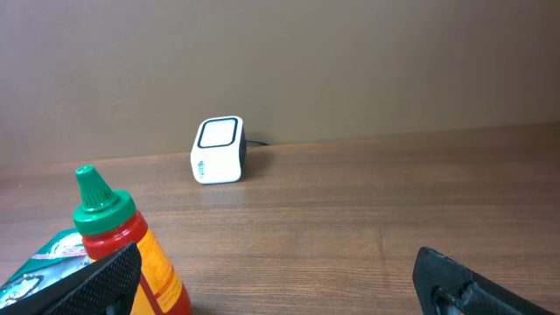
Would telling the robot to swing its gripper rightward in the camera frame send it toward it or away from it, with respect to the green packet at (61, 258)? away from it
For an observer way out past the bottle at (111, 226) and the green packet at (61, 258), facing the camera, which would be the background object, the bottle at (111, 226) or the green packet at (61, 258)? the bottle
